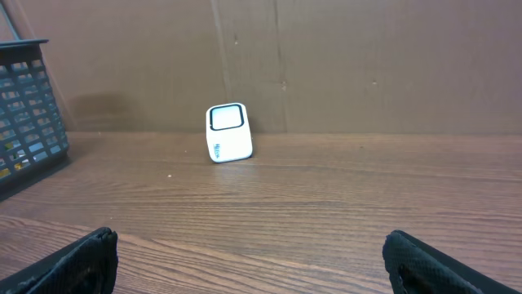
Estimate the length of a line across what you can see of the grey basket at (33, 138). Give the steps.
Actual size ≈ 26.6 cm
Edge pixels: (34, 40), (34, 169)
Size in pixels = 169 − 40 = 129 px
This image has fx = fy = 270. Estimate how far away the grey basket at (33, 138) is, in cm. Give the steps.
Distance = focal length × actual size ÷ size in pixels = 270 × 26.6 ÷ 129 = 55.7 cm
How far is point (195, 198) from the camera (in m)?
0.449
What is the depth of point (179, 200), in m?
0.450
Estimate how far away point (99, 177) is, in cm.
56.3
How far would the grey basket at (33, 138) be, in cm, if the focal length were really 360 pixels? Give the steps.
Distance = focal length × actual size ÷ size in pixels = 360 × 26.6 ÷ 129 = 74.2 cm
